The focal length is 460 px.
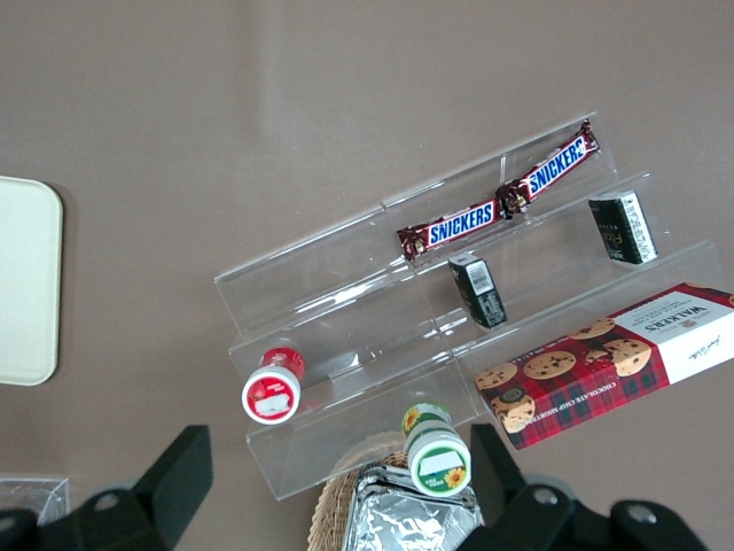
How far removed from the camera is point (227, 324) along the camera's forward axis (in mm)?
582

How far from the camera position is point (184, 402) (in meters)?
0.59

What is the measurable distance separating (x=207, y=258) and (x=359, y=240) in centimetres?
19.2

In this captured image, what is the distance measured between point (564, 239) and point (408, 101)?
0.27 m

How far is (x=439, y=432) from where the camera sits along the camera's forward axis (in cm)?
34.6

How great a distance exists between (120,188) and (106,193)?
0.02 m

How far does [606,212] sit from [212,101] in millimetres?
465

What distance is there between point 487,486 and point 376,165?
0.49 meters

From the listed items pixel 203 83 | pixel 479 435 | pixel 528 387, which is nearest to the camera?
pixel 479 435

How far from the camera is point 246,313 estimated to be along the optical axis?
1.902 ft

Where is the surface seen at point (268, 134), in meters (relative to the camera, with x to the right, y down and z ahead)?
(-0.128, -0.167, 0.555)

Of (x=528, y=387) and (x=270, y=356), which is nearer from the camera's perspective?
(x=528, y=387)

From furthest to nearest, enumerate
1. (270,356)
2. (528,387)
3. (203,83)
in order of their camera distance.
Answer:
(203,83)
(270,356)
(528,387)

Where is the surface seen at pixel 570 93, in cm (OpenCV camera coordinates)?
(24.5, -22.3, 57.2)

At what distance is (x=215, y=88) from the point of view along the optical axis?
0.55 metres

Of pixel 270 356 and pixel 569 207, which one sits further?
pixel 569 207

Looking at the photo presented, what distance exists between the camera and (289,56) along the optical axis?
0.54m

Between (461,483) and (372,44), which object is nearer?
(461,483)

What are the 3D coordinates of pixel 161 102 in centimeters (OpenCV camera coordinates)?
(-25.3, -20.1, 54.4)

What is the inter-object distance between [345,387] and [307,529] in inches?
9.31

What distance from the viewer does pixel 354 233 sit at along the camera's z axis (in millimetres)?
574

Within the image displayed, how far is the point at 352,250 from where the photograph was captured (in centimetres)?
57.8

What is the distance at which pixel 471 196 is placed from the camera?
576mm
